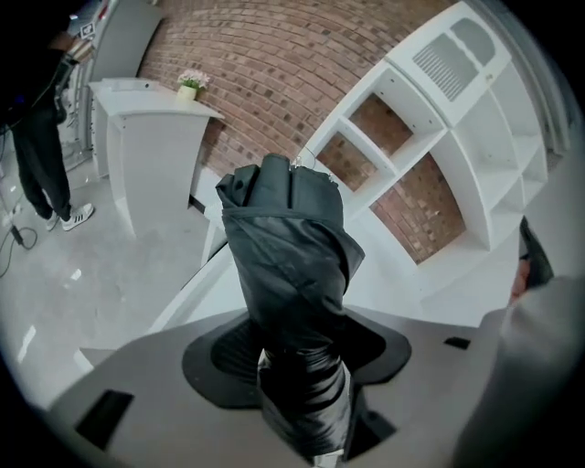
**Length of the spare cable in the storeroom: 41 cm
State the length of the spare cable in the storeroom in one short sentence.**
The spare cable in the storeroom is 41 cm long.

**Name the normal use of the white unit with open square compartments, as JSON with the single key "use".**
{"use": "storing and displaying items"}

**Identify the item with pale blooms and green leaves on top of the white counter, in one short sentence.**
It is a small potted flower plant.

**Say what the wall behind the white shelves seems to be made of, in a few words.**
Reddish-brown brick

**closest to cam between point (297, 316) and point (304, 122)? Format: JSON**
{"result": "point (297, 316)"}

